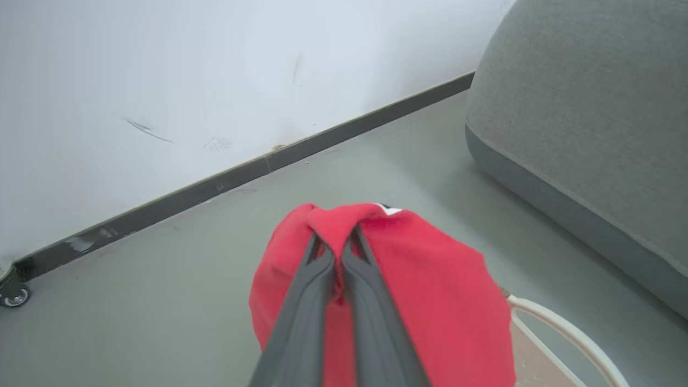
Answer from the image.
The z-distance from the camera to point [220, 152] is 502 millimetres.
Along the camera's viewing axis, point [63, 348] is 351 millimetres out.
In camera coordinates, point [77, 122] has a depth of 355 millimetres.
